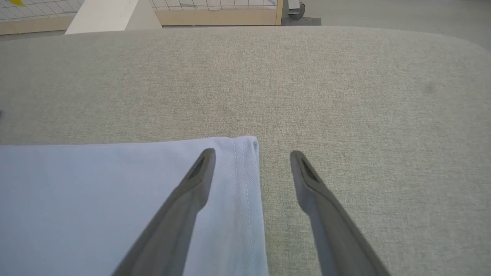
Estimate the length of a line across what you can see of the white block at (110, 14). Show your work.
Actual size ≈ 26.9 cm
Endpoints: (74, 17), (154, 12)
Size in pixels = sqrt((154 - 74)^2 + (17 - 12)^2) = 80 px
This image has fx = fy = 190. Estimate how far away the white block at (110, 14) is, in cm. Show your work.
Depth = focal length * actual size / size in pixels = 190 * 26.9 / 80 = 63.9 cm
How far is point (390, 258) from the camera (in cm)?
12.6
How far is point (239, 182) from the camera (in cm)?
15.1
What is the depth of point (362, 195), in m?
0.14
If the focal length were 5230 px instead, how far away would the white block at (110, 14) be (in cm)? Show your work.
Depth = focal length * actual size / size in pixels = 5230 * 26.9 / 80 = 1758.6 cm
